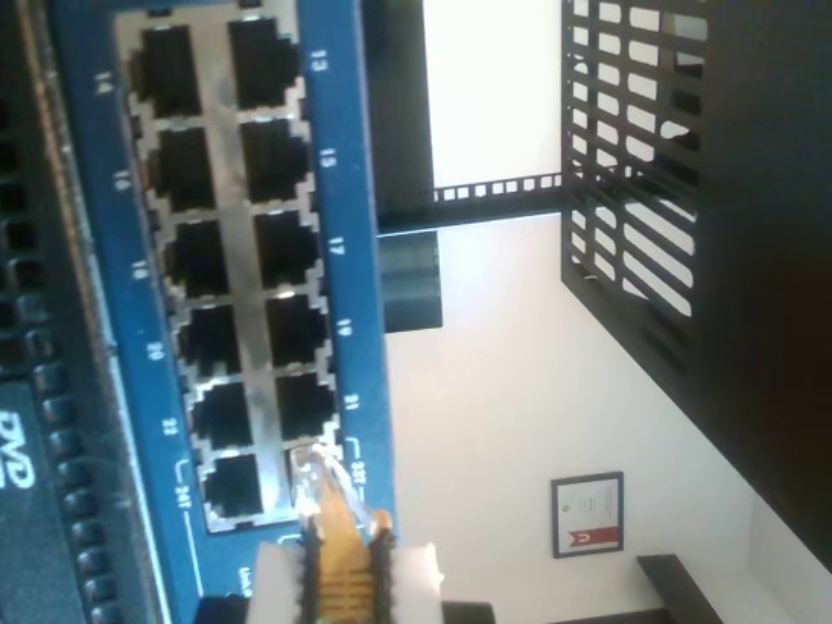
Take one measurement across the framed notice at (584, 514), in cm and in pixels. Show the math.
True size ≈ 31.2 cm
Edges: (552, 516), (622, 513)
Size in the image = √((622 - 552)² + (516 - 513)²) = 70 px
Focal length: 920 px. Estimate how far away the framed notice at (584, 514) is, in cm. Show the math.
Distance = focal length × true size / size in the image = 920 × 31.2 / 70 = 410.1 cm
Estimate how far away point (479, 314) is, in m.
3.327
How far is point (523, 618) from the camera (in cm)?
406.2
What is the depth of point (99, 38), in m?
0.133
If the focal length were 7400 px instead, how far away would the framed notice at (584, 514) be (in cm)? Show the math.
Distance = focal length × true size / size in the image = 7400 × 31.2 / 70 = 3298.3 cm
